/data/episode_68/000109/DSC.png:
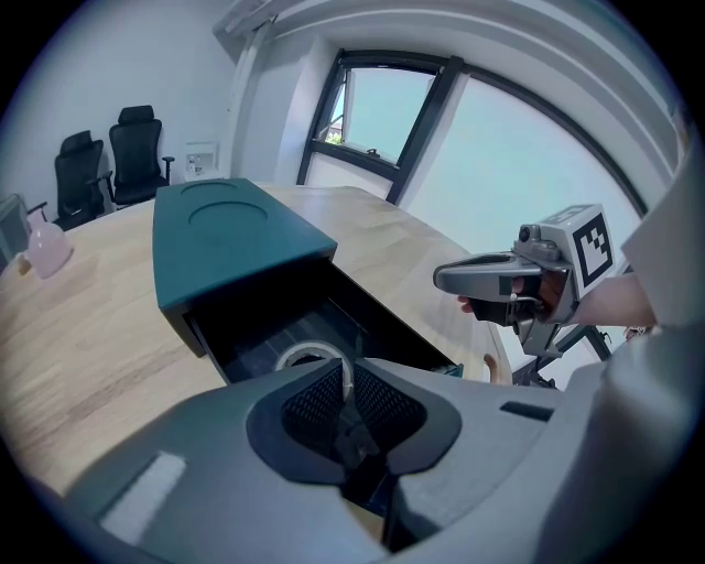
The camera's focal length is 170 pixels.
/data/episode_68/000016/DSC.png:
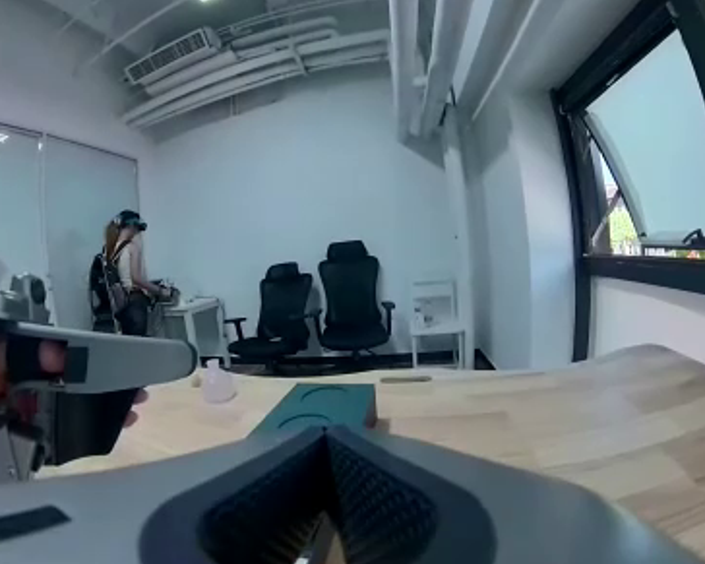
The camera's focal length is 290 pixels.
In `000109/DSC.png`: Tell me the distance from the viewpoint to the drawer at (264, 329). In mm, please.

Approximately 144 millimeters

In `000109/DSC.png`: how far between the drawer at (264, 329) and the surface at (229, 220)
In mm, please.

Approximately 114 millimeters

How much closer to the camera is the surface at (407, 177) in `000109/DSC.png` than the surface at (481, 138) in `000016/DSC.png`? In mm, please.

940 millimeters

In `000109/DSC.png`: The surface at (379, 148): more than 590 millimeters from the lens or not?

Yes

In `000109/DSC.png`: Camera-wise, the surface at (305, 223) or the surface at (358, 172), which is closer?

The surface at (305, 223)

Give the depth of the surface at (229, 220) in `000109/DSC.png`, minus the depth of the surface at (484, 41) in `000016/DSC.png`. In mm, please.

-1041 millimeters

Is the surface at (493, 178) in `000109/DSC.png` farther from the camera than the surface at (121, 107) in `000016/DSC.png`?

No

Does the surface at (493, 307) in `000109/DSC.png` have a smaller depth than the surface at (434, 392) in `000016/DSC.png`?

Yes

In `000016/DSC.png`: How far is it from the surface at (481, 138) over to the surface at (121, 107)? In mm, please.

Approximately 3515 millimeters

